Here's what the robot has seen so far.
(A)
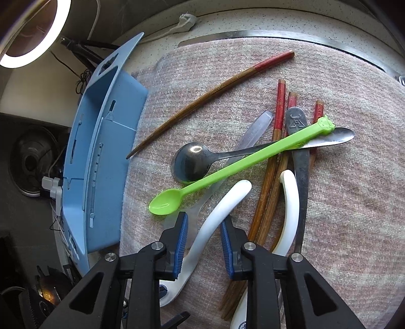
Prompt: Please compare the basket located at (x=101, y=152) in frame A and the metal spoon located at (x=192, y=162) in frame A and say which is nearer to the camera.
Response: The metal spoon.

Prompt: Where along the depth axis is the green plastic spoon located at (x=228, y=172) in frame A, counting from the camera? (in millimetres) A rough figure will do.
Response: ~108 millimetres.

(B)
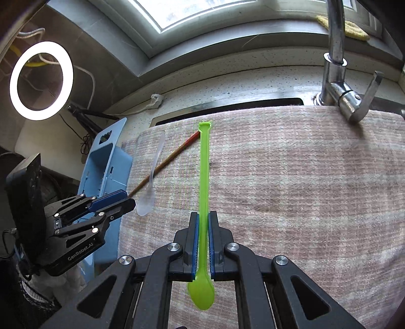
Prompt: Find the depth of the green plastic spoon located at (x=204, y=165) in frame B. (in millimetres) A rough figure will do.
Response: ~137 millimetres.

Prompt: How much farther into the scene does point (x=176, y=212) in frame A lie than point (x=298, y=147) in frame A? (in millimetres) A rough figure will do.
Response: ~46 millimetres.

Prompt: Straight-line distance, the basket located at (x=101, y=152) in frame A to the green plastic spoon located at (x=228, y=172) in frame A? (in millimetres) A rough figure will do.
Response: ~139 millimetres.

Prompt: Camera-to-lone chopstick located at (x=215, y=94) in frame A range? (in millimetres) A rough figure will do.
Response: ~127 millimetres.

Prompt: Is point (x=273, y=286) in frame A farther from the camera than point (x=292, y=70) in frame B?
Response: No.

